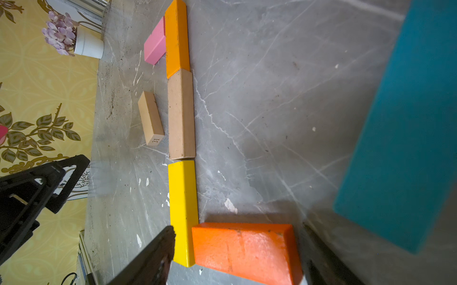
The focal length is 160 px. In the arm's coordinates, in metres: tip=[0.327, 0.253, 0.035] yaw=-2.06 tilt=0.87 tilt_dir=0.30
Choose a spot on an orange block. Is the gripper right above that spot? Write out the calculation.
Orange block: at (253, 251)
Where the gripper would land: (249, 227)
Gap right in the picture ≈ 0.003 m
Gap up in the picture ≈ -0.013 m
Picture right, in the arm's axes = (cos(yaw), sin(yaw)) = (cos(-2.06), sin(-2.06)) = (-0.470, -0.883)
Picture up, in the arm's axes = (-sin(yaw), cos(yaw)) = (0.883, -0.470)
Move = gap right × picture right + gap up × picture up = 0.003 × (-0.470, -0.883) + (-0.013) × (0.883, -0.470) = (-0.013, 0.003) m
Goal = tip + move = (0.327, 0.253) + (-0.013, 0.003) = (0.314, 0.256) m
Length of the move = √((-0.013)² + 0.003²) = 0.013 m
Lined up (within 0.02 m)? 0.013 < 0.02, so yes
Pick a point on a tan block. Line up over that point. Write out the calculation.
Tan block: at (181, 121)
Where the gripper would land: (249, 227)
Gap right in the picture ≈ -0.080 m
Gap up in the picture ≈ 0.078 m
Picture right, in the arm's axes = (cos(yaw), sin(yaw)) = (cos(-2.06), sin(-2.06)) = (-0.470, -0.883)
Picture up, in the arm's axes = (-sin(yaw), cos(yaw)) = (0.883, -0.470)
Move = gap right × picture right + gap up × picture up = -0.080 × (-0.470, -0.883) + 0.078 × (0.883, -0.470) = (0.106, 0.034) m
Goal = tip + move = (0.327, 0.253) + (0.106, 0.034) = (0.433, 0.287) m
Length of the move = √(0.106² + 0.034²) = 0.111 m
Lined up before moving (within 0.02 m)? 0.111 ≥ 0.02, so no
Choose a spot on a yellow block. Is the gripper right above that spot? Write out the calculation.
Yellow block: at (181, 170)
Where the gripper would land: (249, 227)
Gap right in the picture ≈ -0.078 m
Gap up in the picture ≈ 0.031 m
Picture right, in the arm's axes = (cos(yaw), sin(yaw)) = (cos(-2.06), sin(-2.06)) = (-0.470, -0.883)
Picture up, in the arm's axes = (-sin(yaw), cos(yaw)) = (0.883, -0.470)
Move = gap right × picture right + gap up × picture up = -0.078 × (-0.470, -0.883) + 0.031 × (0.883, -0.470) = (0.064, 0.054) m
Goal = tip + move = (0.327, 0.253) + (0.064, 0.054) = (0.391, 0.307) m
Length of the move = √(0.064² + 0.054²) = 0.084 m
Lined up (within 0.02 m)? 0.084 ≥ 0.02, so no
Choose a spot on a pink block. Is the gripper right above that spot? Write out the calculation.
Pink block: at (154, 45)
Where the gripper would land: (249, 227)
Gap right in the picture ≈ -0.153 m
Gap up in the picture ≈ 0.187 m
Picture right, in the arm's axes = (cos(yaw), sin(yaw)) = (cos(-2.06), sin(-2.06)) = (-0.470, -0.883)
Picture up, in the arm's axes = (-sin(yaw), cos(yaw)) = (0.883, -0.470)
Move = gap right × picture right + gap up × picture up = -0.153 × (-0.470, -0.883) + 0.187 × (0.883, -0.470) = (0.237, 0.047) m
Goal = tip + move = (0.327, 0.253) + (0.237, 0.047) = (0.564, 0.300) m
Length of the move = √(0.237² + 0.047²) = 0.242 m
Lined up (within 0.02 m)? 0.242 ≥ 0.02, so no
